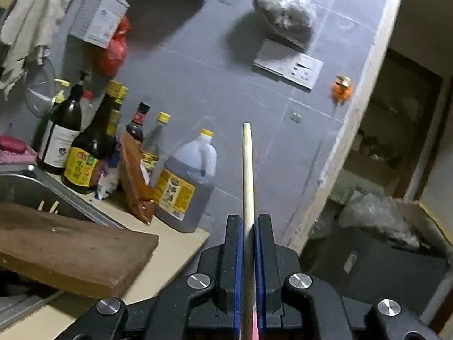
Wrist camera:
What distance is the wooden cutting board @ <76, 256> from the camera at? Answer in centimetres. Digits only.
29.9
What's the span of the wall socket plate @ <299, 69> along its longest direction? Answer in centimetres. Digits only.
17.3
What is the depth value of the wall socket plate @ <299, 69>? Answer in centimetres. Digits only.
74.5
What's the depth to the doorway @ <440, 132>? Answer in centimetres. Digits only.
171.7
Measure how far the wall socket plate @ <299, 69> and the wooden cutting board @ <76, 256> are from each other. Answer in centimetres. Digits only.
66.8
